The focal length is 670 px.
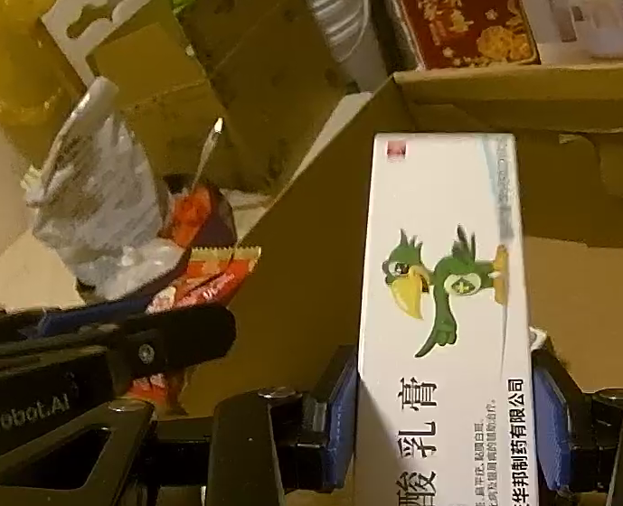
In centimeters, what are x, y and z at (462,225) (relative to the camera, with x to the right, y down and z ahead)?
(3.3, -0.6, 14.7)

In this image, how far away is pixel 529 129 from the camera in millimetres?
363

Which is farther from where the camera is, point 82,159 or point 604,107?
point 82,159

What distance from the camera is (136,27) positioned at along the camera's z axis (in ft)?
4.334

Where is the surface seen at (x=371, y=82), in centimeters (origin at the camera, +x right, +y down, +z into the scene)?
(14.5, -42.8, 166.8)

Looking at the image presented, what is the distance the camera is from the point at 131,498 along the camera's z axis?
7.7 cm

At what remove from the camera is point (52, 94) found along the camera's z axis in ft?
4.668

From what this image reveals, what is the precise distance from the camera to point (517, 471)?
118 millimetres

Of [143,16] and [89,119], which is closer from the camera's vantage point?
[89,119]

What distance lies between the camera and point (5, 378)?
13.8cm

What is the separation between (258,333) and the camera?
0.344 metres

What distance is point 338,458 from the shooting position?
10.4cm

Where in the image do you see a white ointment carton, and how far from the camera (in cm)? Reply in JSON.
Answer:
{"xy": [446, 300], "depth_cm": 13.8}

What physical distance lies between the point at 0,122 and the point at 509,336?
1629 millimetres

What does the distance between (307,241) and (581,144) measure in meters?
0.159

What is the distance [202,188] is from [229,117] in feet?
0.433

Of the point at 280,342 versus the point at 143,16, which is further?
the point at 143,16

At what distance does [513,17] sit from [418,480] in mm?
509
